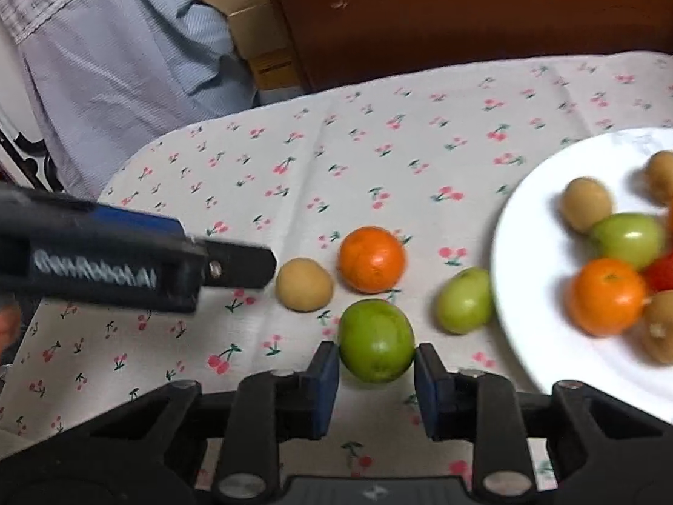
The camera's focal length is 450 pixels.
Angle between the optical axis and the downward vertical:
45°
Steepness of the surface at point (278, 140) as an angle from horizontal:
0°
